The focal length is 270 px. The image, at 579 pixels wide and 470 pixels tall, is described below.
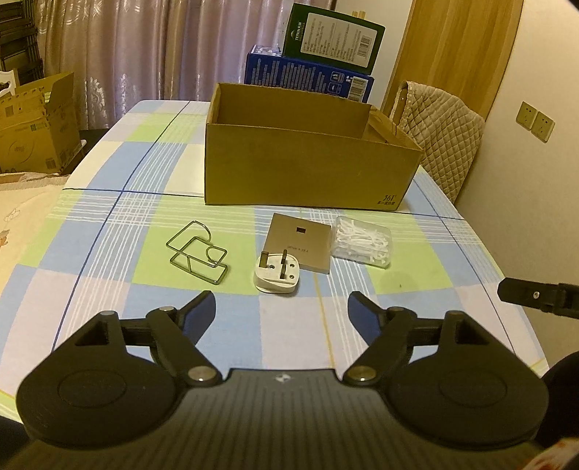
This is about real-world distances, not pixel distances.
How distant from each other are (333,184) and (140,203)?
0.971 feet

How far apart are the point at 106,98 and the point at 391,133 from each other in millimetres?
1685

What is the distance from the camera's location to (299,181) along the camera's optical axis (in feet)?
1.284

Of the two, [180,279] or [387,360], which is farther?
[180,279]

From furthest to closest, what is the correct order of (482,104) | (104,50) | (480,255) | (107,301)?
1. (104,50)
2. (482,104)
3. (480,255)
4. (107,301)

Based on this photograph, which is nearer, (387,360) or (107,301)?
(387,360)

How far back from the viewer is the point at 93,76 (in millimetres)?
1118

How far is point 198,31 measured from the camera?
1096mm

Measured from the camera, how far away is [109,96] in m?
1.260

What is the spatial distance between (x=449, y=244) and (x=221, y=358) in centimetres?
42.5

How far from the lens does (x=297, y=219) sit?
0.394 meters

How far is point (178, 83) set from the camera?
4.203 ft

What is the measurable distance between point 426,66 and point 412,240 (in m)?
0.657

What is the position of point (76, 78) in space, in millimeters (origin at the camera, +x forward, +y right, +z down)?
(1081, -1314, -964)

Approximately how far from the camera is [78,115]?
49.65 inches

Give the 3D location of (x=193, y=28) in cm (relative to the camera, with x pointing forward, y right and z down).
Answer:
(107.8, -50.7, -110.1)

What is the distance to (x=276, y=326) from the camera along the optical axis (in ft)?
0.896

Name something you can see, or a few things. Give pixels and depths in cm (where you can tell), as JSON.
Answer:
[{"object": "cardboard carton", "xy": [33, 122]}, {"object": "white plug", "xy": [277, 273], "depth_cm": 30.0}, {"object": "open cardboard box", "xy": [307, 169], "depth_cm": 37.7}, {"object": "flat beige plate", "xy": [300, 242], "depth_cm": 36.0}, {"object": "wire holder", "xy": [198, 253]}]
